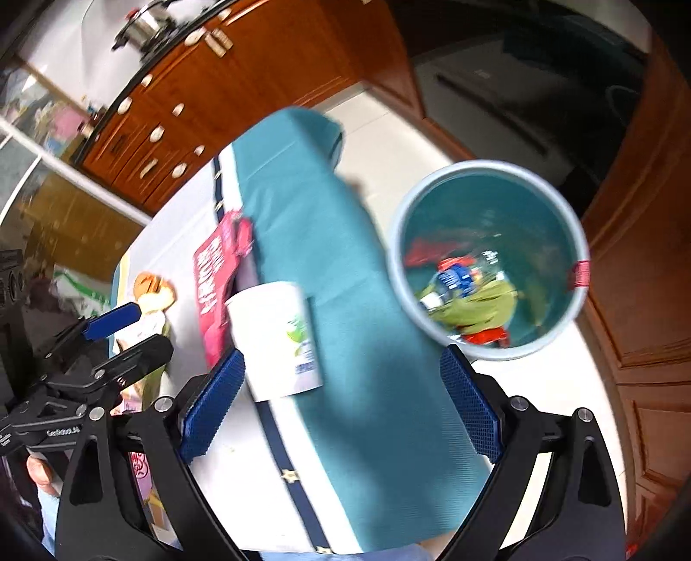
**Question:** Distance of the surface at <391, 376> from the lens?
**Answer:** 19.1 cm

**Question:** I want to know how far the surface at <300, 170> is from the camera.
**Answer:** 30.7 cm

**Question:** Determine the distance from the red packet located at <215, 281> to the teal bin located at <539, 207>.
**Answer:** 40.5 cm

